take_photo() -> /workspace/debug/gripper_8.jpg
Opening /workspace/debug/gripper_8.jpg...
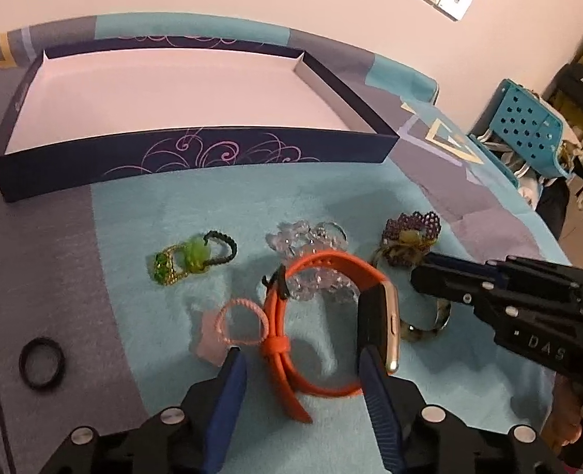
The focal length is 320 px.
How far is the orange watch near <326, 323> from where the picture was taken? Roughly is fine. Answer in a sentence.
I'd estimate 0.15 meters.
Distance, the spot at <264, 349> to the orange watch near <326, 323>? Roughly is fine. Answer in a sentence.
I'd say 0.04 meters.
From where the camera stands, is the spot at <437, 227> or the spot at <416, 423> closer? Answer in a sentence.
Pretty sure it's the spot at <416, 423>.
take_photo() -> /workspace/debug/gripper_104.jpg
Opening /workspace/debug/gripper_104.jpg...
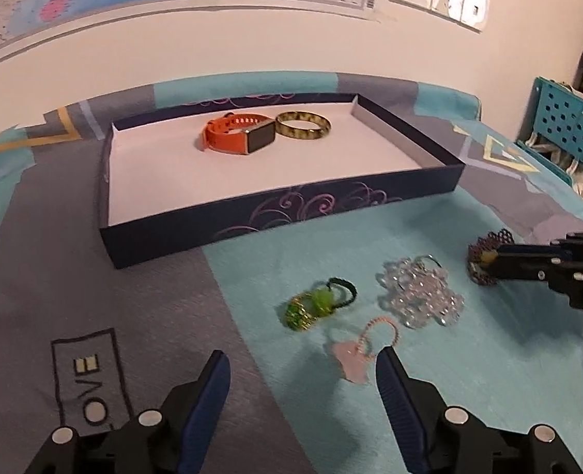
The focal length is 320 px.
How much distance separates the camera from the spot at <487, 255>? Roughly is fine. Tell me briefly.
Somewhere near 0.20 meters.
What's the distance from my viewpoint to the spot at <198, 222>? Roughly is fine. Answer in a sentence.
The camera is 0.18 meters from the spot at <198, 222>.
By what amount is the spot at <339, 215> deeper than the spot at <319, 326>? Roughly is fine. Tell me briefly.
By about 0.07 meters.
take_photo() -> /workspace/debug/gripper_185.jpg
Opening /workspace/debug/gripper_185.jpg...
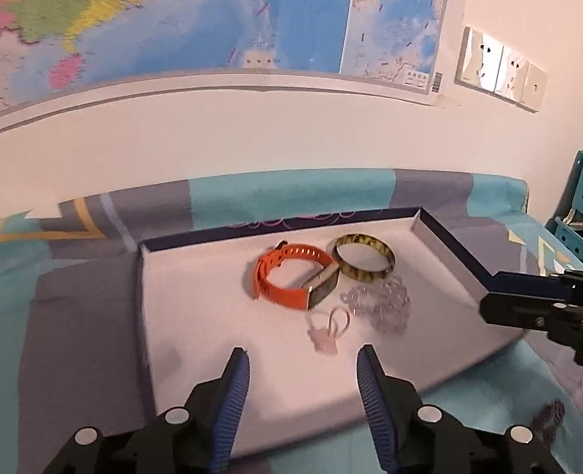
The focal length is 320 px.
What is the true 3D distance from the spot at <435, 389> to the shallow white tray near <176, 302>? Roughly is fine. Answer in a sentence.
It's about 0.20 meters.
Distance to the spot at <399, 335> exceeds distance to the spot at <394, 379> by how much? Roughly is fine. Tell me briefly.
by 0.14 meters
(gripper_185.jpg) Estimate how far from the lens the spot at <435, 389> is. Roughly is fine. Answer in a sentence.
It's roughly 0.18 meters from the lens.
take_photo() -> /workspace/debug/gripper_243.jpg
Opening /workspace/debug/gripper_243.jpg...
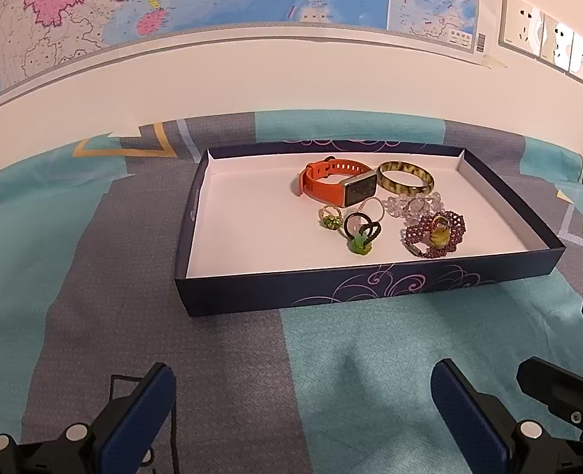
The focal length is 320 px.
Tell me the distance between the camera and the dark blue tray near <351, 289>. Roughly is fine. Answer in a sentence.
The dark blue tray near <351, 289> sits about 0.18 meters away.
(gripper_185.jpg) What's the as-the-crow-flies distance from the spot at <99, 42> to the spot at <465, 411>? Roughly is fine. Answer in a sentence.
That's roughly 0.42 meters.
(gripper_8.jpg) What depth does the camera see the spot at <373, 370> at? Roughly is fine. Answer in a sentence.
The camera is 0.09 meters from the spot at <373, 370>.
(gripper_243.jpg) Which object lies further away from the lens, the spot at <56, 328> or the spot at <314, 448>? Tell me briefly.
The spot at <56, 328>, I'd say.
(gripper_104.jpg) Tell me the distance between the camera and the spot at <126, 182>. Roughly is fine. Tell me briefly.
Close to 0.24 meters.
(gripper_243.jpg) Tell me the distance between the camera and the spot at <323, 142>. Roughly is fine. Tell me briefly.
About 0.32 meters from the camera.
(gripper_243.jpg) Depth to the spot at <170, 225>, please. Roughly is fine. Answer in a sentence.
It's roughly 0.26 meters from the lens.
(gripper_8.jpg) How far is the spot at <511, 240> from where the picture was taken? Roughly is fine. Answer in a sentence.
I'd say 0.28 meters.
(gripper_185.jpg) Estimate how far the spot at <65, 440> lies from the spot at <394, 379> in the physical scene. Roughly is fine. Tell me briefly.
Roughly 0.20 meters in a straight line.
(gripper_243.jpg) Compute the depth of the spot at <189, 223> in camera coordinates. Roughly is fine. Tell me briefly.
Roughly 0.22 meters from the viewpoint.
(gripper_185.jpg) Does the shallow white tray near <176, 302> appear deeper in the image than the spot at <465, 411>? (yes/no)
yes
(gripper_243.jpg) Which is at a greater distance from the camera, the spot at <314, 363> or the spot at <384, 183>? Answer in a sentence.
It's the spot at <384, 183>.
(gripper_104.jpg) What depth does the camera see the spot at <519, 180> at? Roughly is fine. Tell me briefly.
Looks like 0.33 meters.
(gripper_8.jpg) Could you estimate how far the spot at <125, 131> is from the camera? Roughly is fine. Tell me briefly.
0.19 meters or so.
